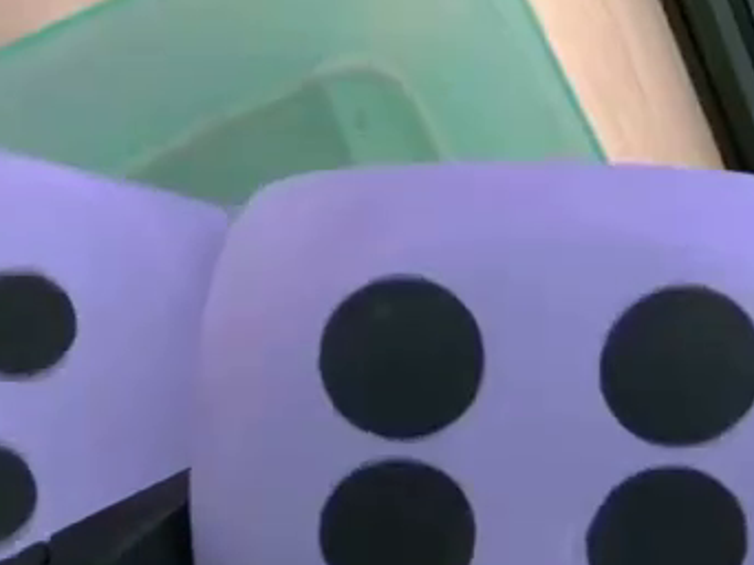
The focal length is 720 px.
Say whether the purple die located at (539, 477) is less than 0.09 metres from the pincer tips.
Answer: Yes.
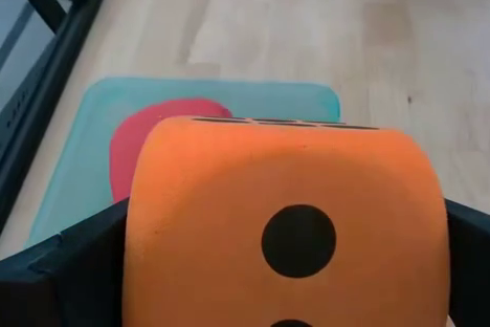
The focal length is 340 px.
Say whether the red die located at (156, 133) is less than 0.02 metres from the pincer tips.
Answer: No.
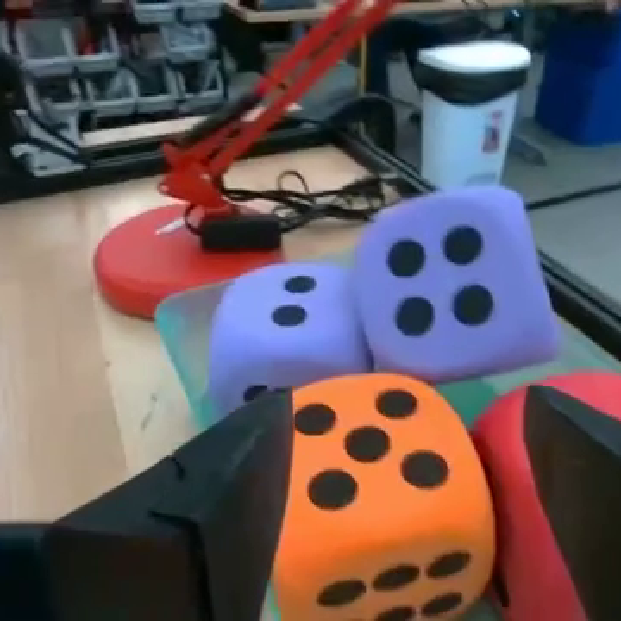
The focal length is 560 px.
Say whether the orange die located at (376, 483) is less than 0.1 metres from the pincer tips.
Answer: Yes.
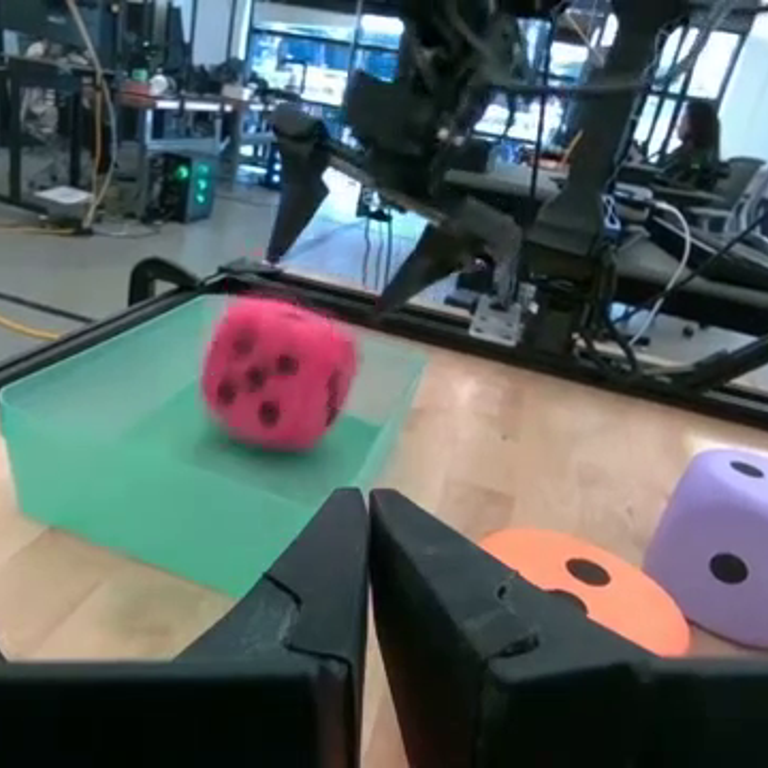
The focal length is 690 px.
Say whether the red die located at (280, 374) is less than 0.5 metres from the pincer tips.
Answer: Yes.
